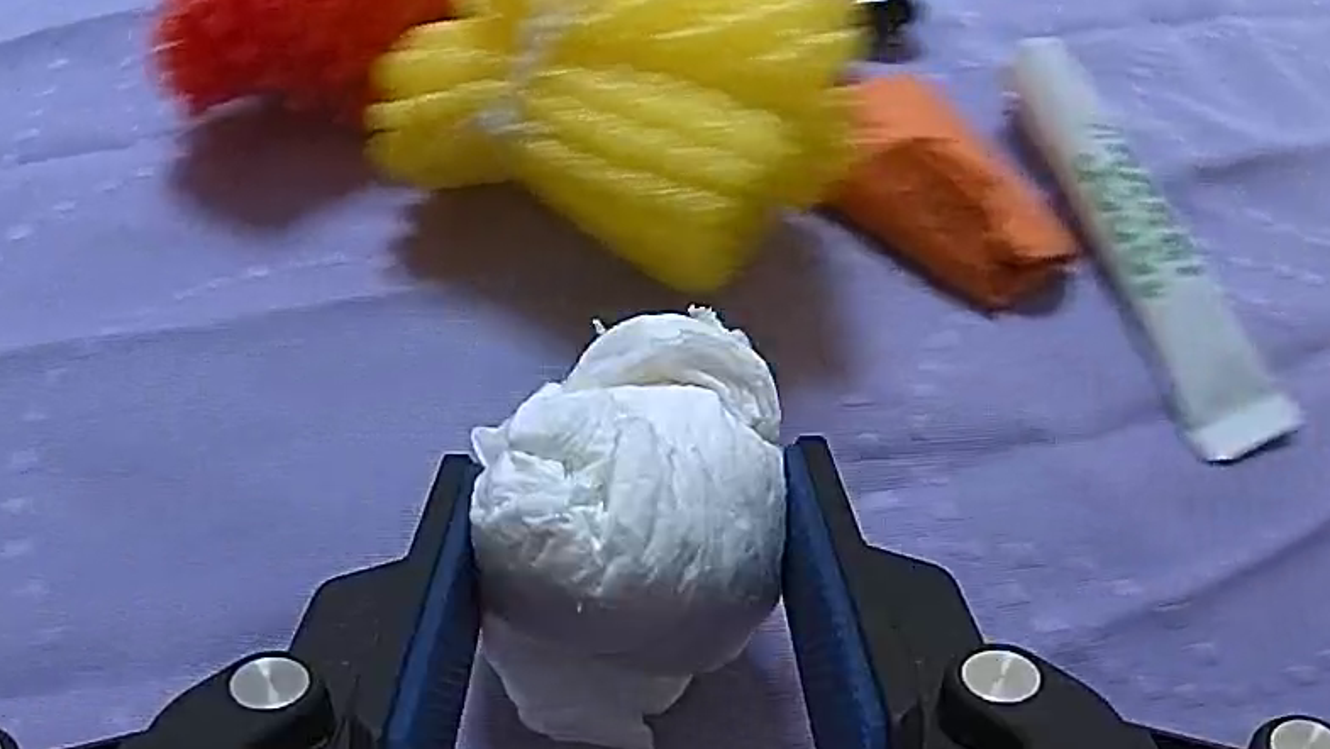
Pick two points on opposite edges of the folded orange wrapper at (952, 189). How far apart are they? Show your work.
Real size ≈ 2.7 cm
Opposite edges: (904, 261), (986, 140)
Size in the image = √((986 - 904)² + (261 - 140)²) = 146 px
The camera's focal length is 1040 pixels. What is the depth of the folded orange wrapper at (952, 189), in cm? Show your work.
Distance = focal length × real size / size in the image = 1040 × 2.7 / 146 = 19.2 cm
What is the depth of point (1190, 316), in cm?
17.1
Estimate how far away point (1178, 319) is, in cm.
17.1
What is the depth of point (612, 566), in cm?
9.7
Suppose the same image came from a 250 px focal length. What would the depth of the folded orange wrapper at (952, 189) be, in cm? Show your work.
Distance = focal length × real size / size in the image = 250 × 2.7 / 146 = 4.6 cm
